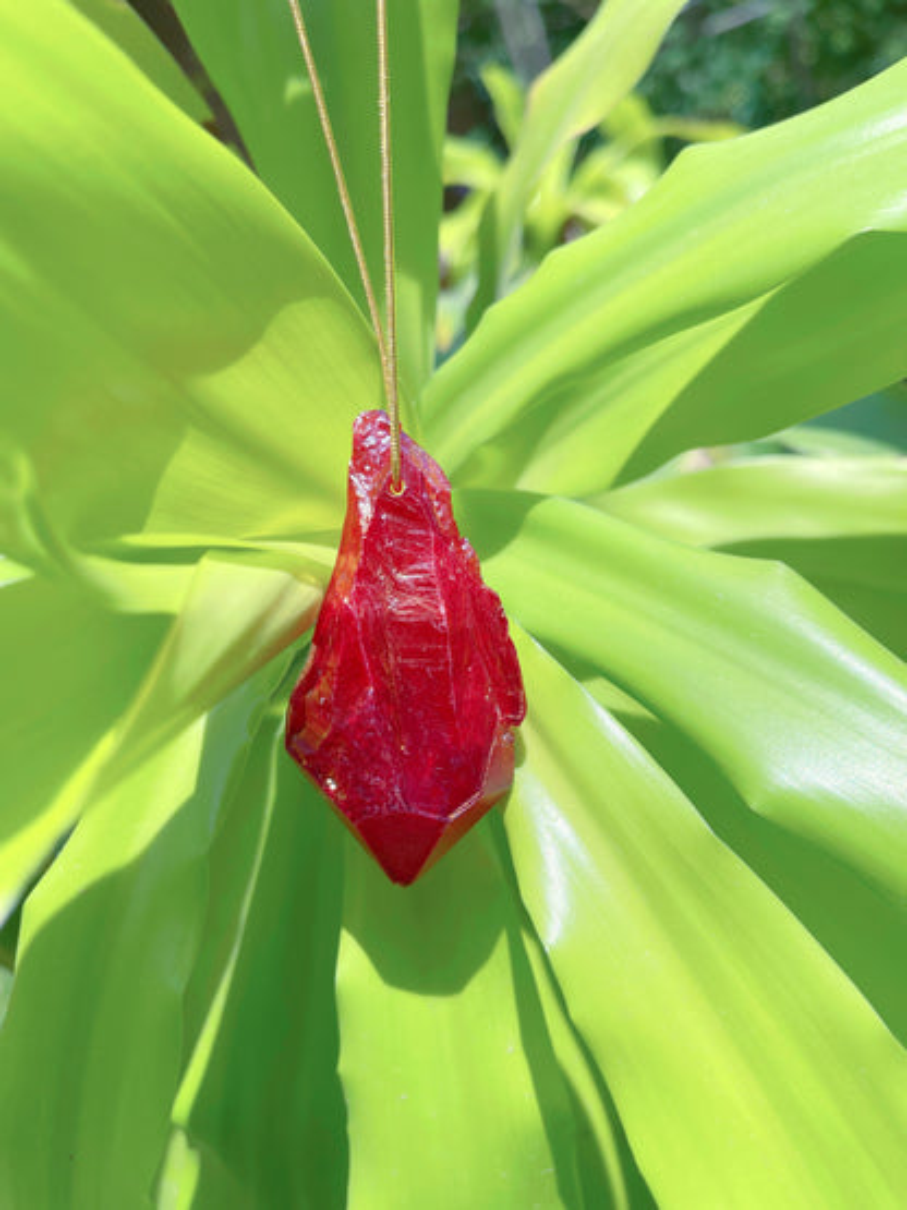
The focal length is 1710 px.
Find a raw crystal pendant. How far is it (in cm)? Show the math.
Position in the image: (404, 670)
Opposite edges: (382, 413), (413, 879)
Span in the image = sqrt((413 - 382)^2 + (879 - 413)^2) = 467 px
Actual span ≈ 5.4 cm
Depth = focal length * actual span / span in the image = 1710 * 5.4 / 467 = 19.8 cm
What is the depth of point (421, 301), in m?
0.244
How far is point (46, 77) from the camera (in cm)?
18.2
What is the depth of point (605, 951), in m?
0.194
